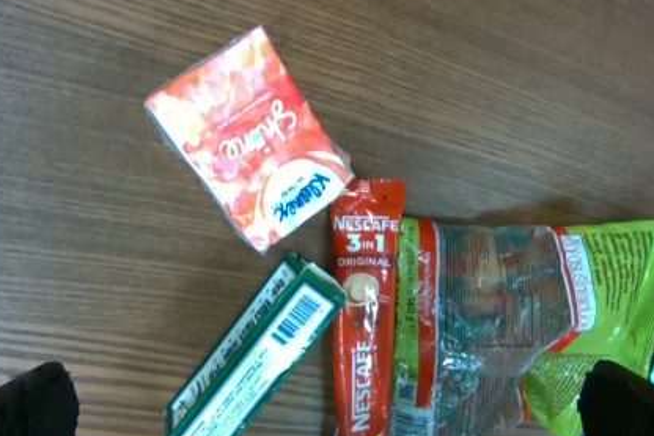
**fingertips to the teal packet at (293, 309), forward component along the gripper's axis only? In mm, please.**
~99 millimeters

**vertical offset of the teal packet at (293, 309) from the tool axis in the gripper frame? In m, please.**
down: 0.056 meters

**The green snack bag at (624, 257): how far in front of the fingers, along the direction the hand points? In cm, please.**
~15.2 centimeters

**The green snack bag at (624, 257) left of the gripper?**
nope

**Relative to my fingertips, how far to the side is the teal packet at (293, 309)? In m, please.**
left: 0.015 meters

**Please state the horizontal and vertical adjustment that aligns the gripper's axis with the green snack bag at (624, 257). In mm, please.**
right: 150 millimeters, down: 64 millimeters

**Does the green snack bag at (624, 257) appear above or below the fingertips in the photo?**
above

